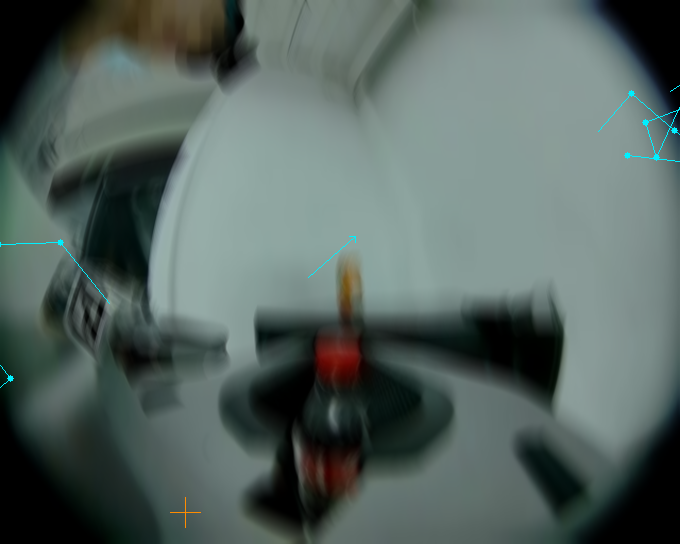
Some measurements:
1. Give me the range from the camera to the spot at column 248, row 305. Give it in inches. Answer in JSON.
{"estimate_in": 20.2}
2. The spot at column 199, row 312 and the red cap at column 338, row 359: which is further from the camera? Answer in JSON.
{"estimate": "spot at column 199, row 312"}
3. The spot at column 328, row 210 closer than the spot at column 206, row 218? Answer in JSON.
{"estimate": false}
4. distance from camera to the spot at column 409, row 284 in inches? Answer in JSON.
{"estimate_in": 26.4}
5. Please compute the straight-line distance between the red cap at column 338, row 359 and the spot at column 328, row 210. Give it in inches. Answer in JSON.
{"estimate_in": 26.9}
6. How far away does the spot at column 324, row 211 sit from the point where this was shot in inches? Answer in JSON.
{"estimate_in": 27.1}
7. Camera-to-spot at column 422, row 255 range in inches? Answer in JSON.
{"estimate_in": 25.1}
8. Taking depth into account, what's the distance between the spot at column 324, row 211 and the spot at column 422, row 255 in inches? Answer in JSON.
{"estimate_in": 18.3}
